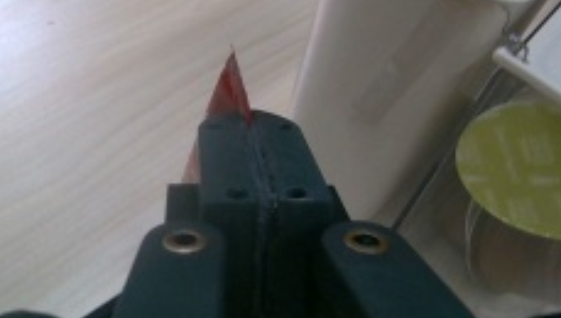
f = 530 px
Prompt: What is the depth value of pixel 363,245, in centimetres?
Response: 7.5

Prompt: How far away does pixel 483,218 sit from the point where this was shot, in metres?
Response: 0.226

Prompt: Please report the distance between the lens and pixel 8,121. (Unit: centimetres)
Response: 26.1

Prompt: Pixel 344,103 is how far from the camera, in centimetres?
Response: 22.3

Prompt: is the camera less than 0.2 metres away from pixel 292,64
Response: No.

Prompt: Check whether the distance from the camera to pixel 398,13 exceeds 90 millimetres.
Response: Yes.

